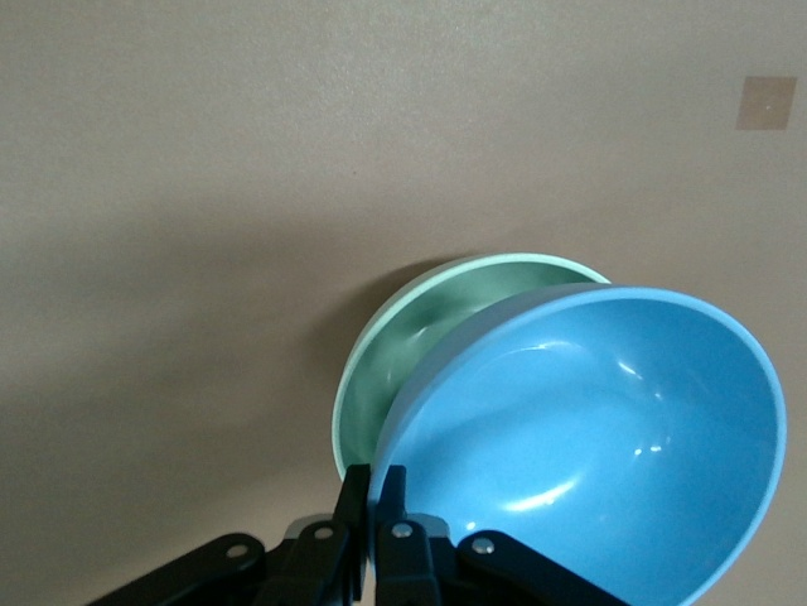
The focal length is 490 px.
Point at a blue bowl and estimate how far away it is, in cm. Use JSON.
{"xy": [598, 423], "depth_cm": 17.0}
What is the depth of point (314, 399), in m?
0.234
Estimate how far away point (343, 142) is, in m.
0.202
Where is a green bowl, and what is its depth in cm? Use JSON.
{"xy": [458, 289], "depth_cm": 20.2}
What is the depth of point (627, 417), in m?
0.168
